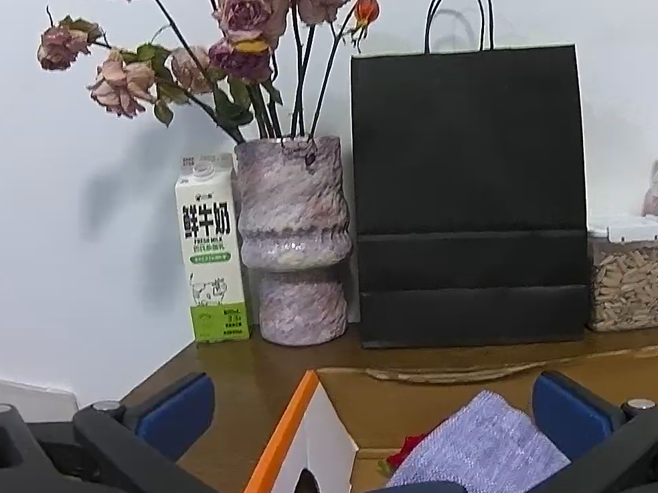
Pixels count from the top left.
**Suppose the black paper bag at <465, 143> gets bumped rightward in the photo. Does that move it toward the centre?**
no

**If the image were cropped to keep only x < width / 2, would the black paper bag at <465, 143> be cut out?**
yes

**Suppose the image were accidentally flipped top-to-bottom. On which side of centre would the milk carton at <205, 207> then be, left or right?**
left

